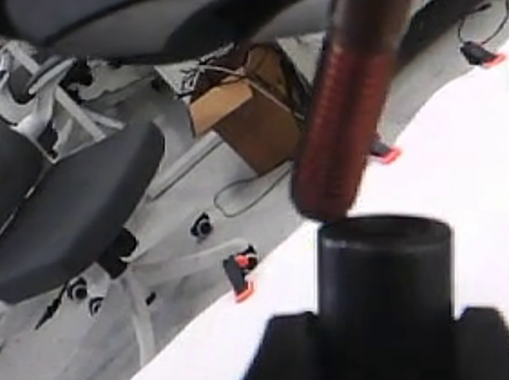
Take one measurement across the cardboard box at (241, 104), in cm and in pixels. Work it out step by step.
Actual span: about 34.0 cm
Opposite edges: (231, 62), (258, 173)
Span in pixels = sqrt((258 - 231)^2 + (173 - 62)^2) = 114 px
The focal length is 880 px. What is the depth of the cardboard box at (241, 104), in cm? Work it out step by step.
Distance = focal length * actual span / span in pixels = 880 * 34.0 / 114 = 262.5 cm
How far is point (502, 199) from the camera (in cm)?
62.3
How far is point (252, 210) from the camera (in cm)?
249.5
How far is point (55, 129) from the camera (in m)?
2.843
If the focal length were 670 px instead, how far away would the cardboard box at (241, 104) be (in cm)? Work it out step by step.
Distance = focal length * actual span / span in pixels = 670 * 34.0 / 114 = 199.8 cm
